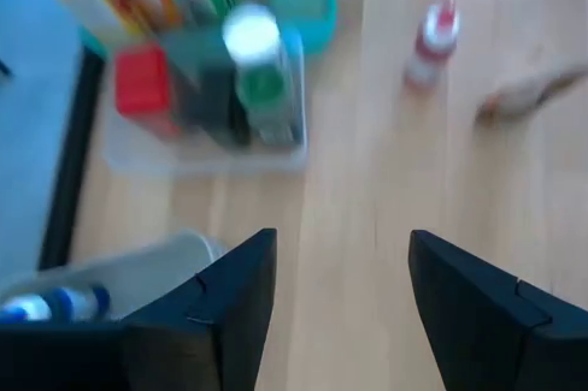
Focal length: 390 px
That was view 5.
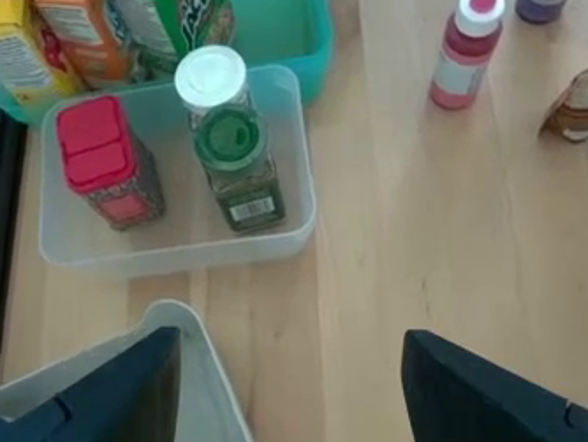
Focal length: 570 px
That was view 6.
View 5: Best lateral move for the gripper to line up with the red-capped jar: right.
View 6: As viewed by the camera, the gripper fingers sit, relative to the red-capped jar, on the right.
